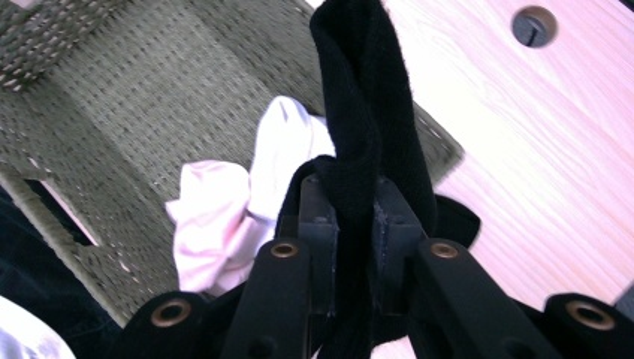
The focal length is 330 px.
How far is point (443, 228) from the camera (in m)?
0.331
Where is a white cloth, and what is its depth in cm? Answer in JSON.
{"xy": [223, 213], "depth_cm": 30.9}
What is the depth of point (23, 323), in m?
0.353
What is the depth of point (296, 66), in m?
0.357
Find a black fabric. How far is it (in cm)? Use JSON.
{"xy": [364, 74], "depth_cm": 10.4}
